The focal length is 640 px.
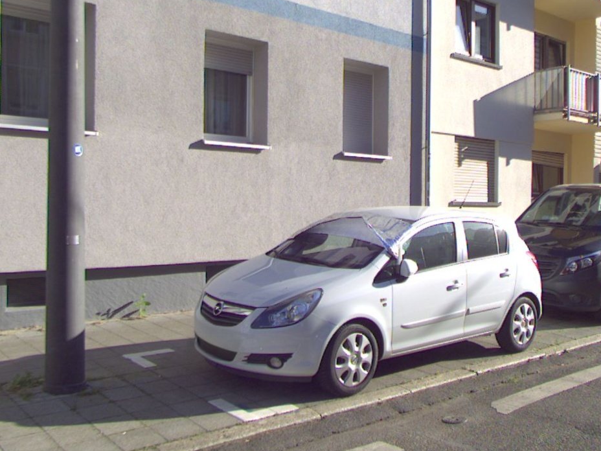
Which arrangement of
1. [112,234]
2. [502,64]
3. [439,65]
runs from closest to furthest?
[112,234], [439,65], [502,64]

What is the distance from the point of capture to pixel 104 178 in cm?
767

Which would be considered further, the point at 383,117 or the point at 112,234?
the point at 383,117

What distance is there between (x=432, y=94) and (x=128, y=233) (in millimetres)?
6368

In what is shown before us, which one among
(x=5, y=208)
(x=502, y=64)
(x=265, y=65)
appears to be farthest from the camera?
(x=502, y=64)

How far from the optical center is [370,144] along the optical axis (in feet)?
36.1

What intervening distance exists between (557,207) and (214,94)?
17.7 ft

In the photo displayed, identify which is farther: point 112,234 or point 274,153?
point 274,153

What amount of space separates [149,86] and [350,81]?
152 inches

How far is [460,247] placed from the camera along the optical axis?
6257 millimetres

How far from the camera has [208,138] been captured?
848cm

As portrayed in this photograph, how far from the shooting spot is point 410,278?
224 inches

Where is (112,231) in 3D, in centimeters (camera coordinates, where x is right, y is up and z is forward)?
(-225, -6, 776)

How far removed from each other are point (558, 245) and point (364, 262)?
13.8 ft

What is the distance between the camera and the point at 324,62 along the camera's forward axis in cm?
980

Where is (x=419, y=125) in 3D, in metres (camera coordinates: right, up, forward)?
(2.09, 1.69, 11.21)

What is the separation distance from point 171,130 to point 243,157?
3.78 ft

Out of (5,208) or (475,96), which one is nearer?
(5,208)

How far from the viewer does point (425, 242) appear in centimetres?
650

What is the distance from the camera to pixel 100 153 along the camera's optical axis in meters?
7.64

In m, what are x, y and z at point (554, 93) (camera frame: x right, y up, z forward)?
(5.45, 2.72, 13.61)

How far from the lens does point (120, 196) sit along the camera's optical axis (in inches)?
308

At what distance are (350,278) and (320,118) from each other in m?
4.87
